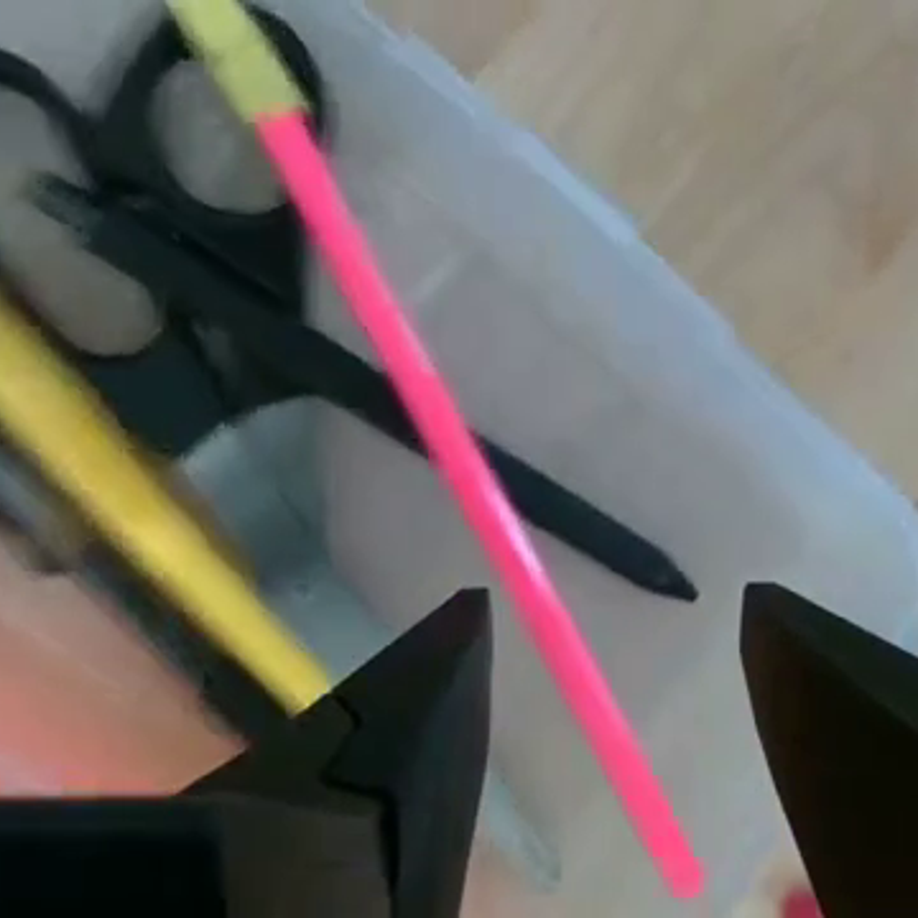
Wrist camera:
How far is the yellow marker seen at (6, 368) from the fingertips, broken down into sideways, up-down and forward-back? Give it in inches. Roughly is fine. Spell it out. Left four inches, up one inch and forward two inches.
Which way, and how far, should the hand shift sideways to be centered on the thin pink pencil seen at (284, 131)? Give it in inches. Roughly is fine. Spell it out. Left two inches.
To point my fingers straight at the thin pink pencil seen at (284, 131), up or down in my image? Up.
